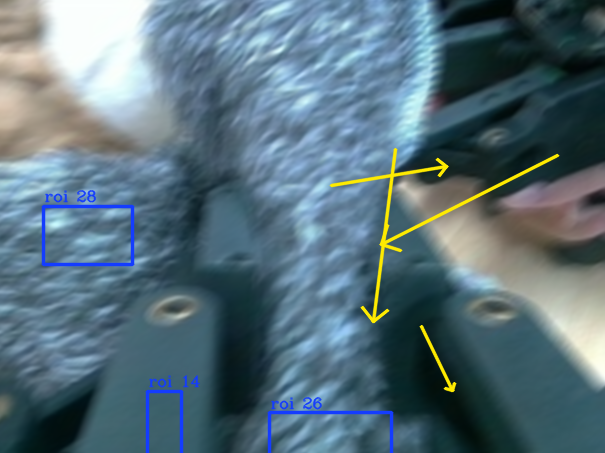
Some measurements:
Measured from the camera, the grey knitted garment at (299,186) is 0.092 metres away.
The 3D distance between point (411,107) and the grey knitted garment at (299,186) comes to 0.040 metres.
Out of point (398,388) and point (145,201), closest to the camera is point (398,388).
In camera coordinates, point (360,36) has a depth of 0.100 metres.
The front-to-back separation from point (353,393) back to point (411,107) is 0.035 metres.
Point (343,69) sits 0.098 metres from the camera.
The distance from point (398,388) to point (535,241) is 0.199 metres.
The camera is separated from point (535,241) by 0.263 metres.
